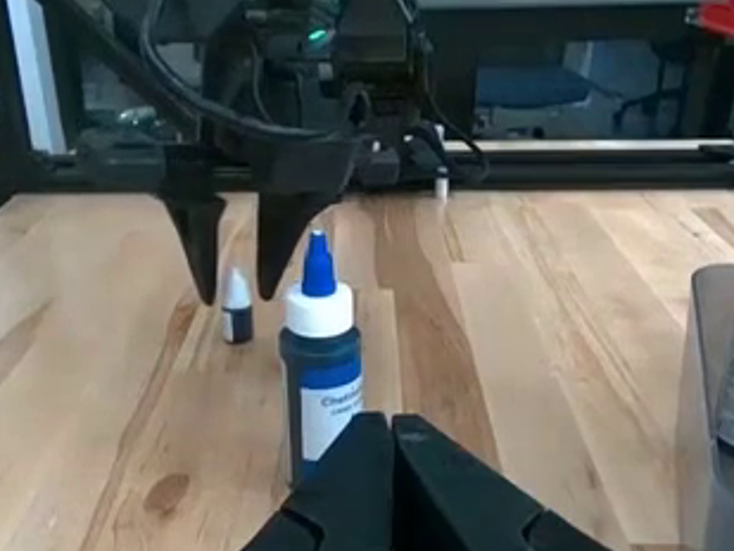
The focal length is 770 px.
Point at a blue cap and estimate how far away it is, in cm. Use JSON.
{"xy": [317, 260], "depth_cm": 30.6}
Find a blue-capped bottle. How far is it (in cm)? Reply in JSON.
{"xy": [321, 336], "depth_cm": 30.8}
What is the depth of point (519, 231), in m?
0.634
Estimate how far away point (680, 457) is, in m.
0.357
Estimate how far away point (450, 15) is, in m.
1.009
